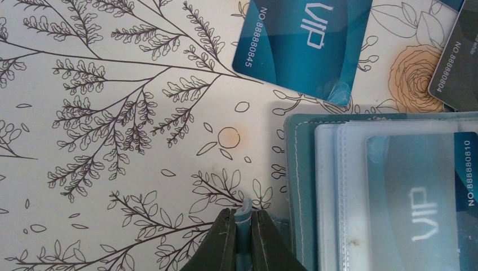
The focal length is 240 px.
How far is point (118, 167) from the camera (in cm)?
9.3
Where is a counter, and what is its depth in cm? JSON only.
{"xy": [113, 141], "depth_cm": 9.3}
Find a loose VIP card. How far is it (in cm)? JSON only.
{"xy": [305, 46], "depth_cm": 10.6}
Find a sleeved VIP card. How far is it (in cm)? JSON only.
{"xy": [417, 204], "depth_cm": 9.7}
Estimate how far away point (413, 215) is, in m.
0.097
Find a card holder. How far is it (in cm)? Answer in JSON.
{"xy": [295, 170], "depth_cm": 9.2}
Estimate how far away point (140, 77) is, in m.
0.096
